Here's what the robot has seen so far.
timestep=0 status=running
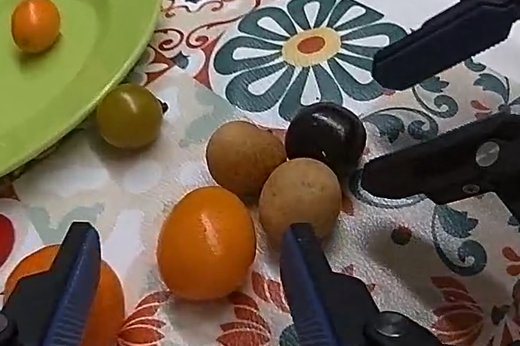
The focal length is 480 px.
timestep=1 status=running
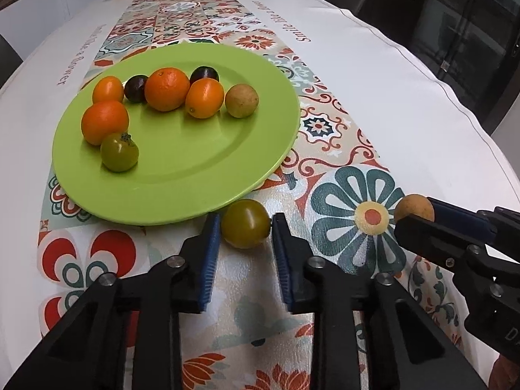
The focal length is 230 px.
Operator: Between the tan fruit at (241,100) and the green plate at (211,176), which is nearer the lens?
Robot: Between the green plate at (211,176) and the tan fruit at (241,100), the one that comes first in depth is the green plate.
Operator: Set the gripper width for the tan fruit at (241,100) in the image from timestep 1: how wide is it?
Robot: Edge to edge, the tan fruit at (241,100) in the image from timestep 1 spans 27 mm.
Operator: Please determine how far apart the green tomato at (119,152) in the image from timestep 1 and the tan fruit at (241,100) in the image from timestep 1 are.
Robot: Going straight from the green tomato at (119,152) in the image from timestep 1 to the tan fruit at (241,100) in the image from timestep 1 covers 97 mm.
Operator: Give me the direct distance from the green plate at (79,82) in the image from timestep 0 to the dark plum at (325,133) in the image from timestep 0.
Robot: From the green plate at (79,82) in the image from timestep 0 to the dark plum at (325,133) in the image from timestep 0 it is 128 mm.
